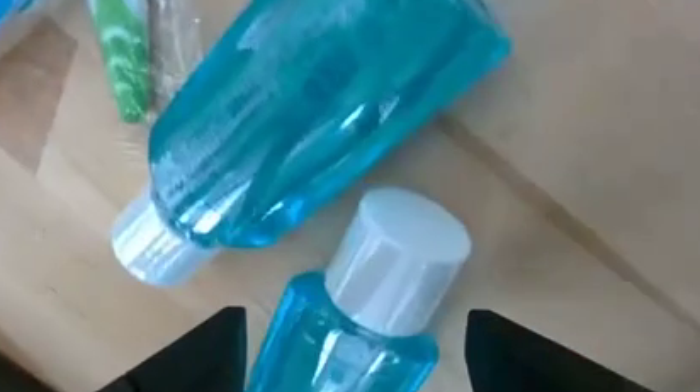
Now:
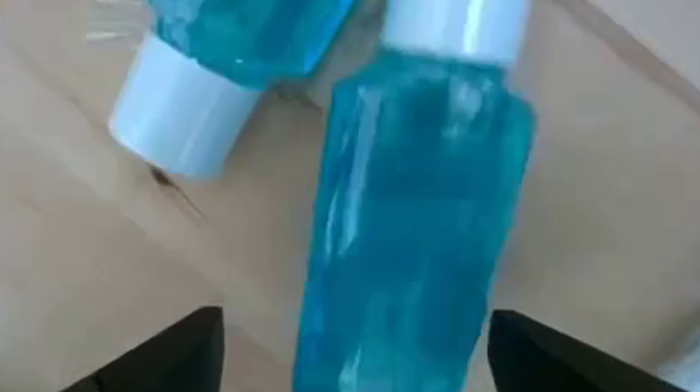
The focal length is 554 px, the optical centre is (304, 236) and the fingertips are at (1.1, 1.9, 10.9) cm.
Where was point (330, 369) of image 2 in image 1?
out of view
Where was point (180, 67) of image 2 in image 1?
[159, 223]
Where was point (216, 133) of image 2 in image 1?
[183, 266]
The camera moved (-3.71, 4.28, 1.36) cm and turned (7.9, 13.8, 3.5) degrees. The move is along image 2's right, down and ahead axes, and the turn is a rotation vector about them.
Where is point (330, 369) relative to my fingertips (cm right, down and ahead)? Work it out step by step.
In image 1: out of view, so can't triangulate
Estimated depth ≈ 9.4 cm
Right of the camera = (x - centre x) * depth / focal length = (330 - 304) * 9.4 / 554 = 0.4 cm
Down from the camera = (y - centre y) * depth / focal length = (369 - 236) * 9.4 / 554 = 2.3 cm
Offset = (right, down, depth) - fingertips = (0.4, 2.3, 9.4) - (1.1, 1.9, 10.9) = (-0.7, 0.4, -1.5) cm
Would closing now pinch that exact spot? yes
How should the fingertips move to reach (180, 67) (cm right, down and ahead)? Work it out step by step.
In image 1: (159, 223)
Lens distortion: small
Corrected for the turn = (159, 223) rotated by (-7.9, -13.8, -3.5) degrees = (4, 317)
Disparity in y = 317 - 67 = 250 px
Pixels from centre = 317 - 236 = 81 px
Depth = (focal length * move down - pixels from centre * move ahead) / disparity = (554 * 4.28 - 81 * 1.36) / 250 = (2371.12 - 110.16) / 250 = 2260.96 / 250 = 9.0 cm
Right of the camera = (x - centre x) * depth / focal length = (180 - 304) * 9.0 / 554 = -2.0 cm
Down from the camera = (y - centre y) * depth / focal length = (67 - 236) * 9.0 / 554 = -2.7 cm
Offset = (right, down, depth) - fingertips = (-2.0, -2.7, 9.0) - (1.1, 1.9, 10.9) = (-3.1, -4.6, -1.9) cm
Would closing now pinch that exact spot? no
